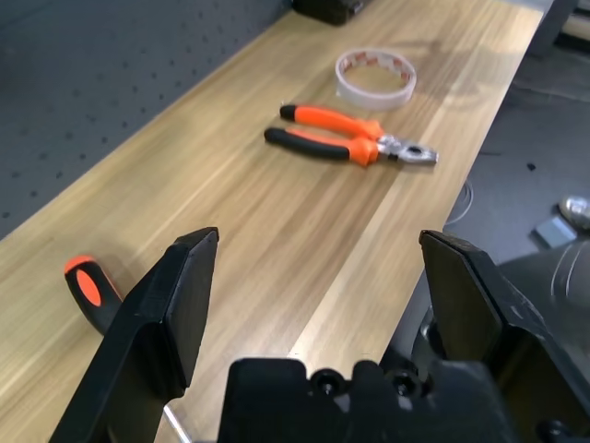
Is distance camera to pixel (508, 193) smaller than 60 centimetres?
no

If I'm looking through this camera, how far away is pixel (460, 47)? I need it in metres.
0.436 metres

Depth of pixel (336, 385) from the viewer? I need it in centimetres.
5.8 centimetres

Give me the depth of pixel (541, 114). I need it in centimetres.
124.3 centimetres

